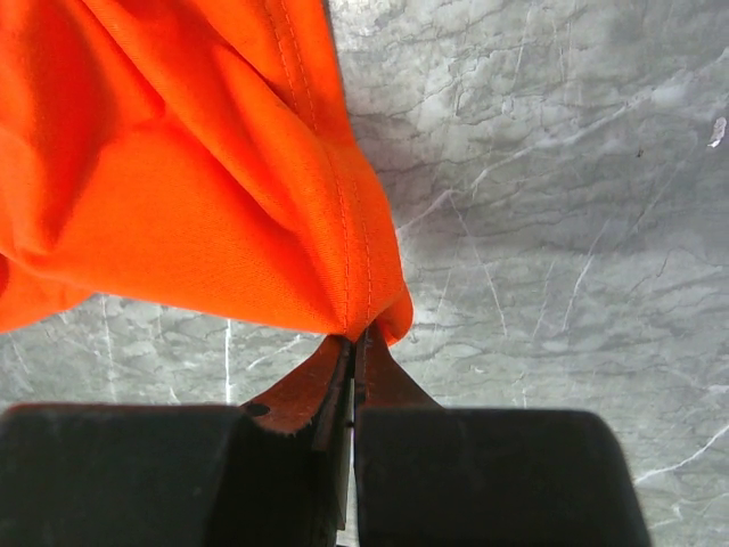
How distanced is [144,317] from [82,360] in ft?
0.249

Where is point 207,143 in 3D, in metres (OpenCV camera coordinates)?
(-0.057, -0.044, 0.154)

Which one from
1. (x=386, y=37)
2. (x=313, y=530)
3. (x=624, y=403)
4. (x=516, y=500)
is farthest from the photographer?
(x=624, y=403)

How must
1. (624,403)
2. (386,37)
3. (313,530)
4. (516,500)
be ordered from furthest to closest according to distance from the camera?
(624,403) > (386,37) > (313,530) > (516,500)

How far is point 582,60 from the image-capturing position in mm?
134

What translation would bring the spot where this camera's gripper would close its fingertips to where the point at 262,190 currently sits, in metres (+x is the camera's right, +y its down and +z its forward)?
(-0.032, -0.046, 0.002)

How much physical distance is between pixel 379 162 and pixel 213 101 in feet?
0.201

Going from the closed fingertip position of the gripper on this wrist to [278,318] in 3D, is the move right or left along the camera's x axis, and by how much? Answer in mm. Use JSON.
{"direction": "left", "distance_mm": 27}

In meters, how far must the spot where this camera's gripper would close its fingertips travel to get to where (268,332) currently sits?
0.092

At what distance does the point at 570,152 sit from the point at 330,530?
0.132 meters

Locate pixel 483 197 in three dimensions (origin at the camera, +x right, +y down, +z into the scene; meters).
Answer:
(0.040, -0.027, 0.163)

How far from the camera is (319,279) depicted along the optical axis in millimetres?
148

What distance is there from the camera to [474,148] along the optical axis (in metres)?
0.155

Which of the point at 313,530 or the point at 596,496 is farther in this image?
the point at 313,530

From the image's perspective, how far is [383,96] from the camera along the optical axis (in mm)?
153

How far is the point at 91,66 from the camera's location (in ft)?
0.525

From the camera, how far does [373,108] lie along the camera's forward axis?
15.6 cm

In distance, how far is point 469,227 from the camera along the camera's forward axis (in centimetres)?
17.0

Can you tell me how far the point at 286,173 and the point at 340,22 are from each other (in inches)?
2.05

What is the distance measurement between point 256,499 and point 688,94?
0.514 ft

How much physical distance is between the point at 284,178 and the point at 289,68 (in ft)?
0.121

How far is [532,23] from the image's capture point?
13.2 centimetres

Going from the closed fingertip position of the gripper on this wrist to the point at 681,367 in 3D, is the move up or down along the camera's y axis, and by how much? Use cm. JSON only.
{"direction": "down", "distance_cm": 2.0}

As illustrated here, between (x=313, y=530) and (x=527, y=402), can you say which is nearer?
(x=313, y=530)

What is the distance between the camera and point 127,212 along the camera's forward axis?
17.5cm

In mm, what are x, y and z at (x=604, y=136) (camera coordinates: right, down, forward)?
(74, -43, 143)
